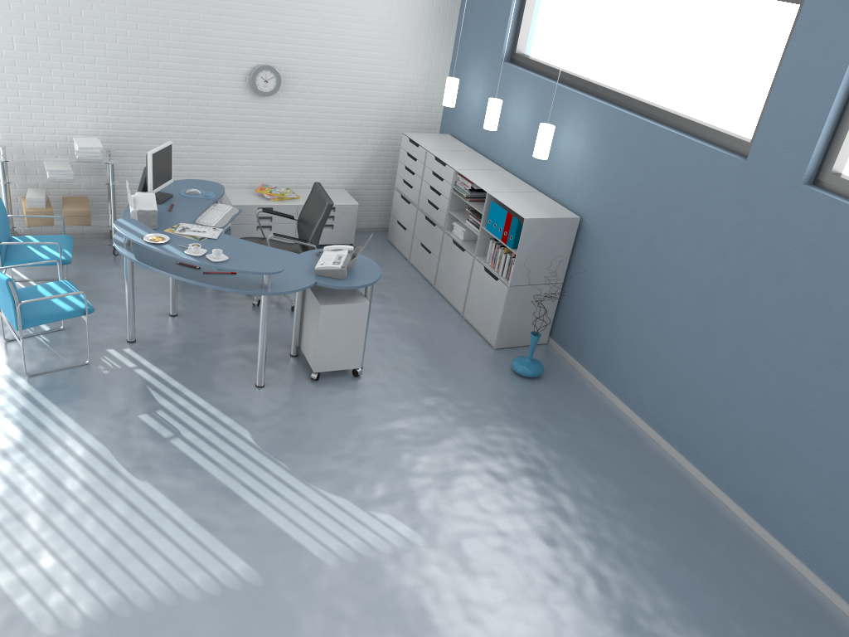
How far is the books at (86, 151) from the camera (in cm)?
613.7
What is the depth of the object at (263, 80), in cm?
669.2
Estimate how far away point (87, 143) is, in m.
6.095
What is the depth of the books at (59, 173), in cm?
612.4
